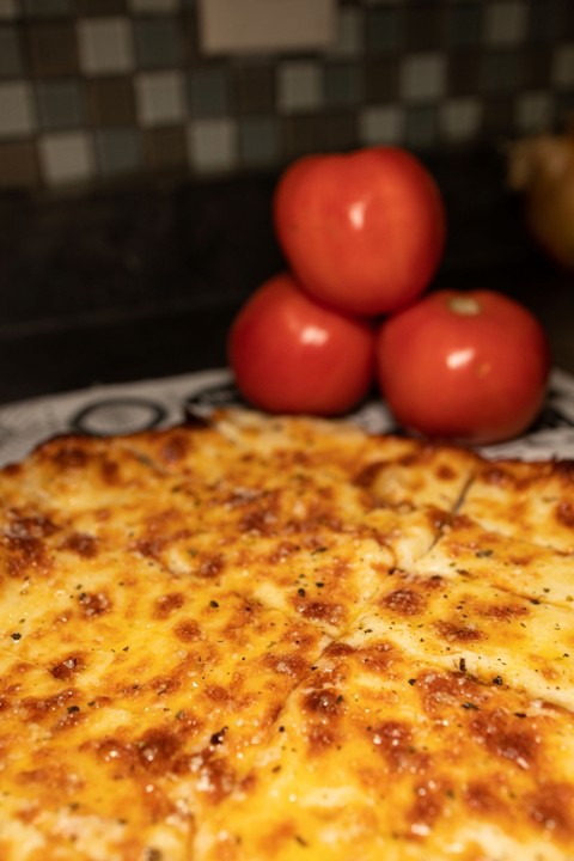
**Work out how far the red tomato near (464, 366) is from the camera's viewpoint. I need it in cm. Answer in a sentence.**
The red tomato near (464, 366) appears at a camera distance of 61.7 cm.

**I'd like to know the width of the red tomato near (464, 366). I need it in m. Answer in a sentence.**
Edge to edge, the red tomato near (464, 366) spans 0.076 m.

